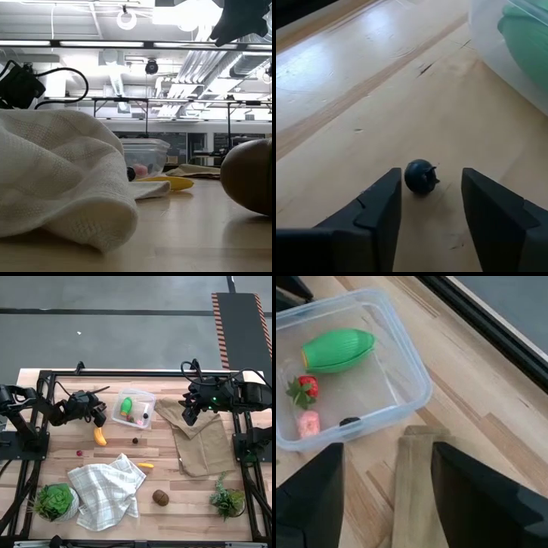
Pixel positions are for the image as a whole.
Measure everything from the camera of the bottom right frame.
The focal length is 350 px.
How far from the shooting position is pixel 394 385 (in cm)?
42.9

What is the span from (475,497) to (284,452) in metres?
0.339

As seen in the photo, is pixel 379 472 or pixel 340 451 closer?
pixel 340 451

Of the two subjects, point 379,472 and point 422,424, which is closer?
point 379,472

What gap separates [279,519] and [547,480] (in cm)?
37.9

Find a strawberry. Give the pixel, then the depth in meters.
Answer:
[306, 389], 0.381 meters

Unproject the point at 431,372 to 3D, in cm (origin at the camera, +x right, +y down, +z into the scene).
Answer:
(2.2, -5.0, 44.2)

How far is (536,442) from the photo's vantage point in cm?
41.6

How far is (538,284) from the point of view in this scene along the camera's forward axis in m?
1.748

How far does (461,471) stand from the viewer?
8.6 cm

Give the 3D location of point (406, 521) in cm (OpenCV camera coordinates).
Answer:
(-0.7, 11.0, 35.7)

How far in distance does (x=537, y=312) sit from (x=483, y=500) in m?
1.746

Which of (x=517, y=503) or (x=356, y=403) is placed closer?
(x=517, y=503)

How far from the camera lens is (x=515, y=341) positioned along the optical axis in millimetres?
456

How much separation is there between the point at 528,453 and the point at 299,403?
264mm

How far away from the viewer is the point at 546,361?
1.470 feet

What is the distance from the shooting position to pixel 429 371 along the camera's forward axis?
1.455ft

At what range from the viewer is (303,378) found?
38.4cm
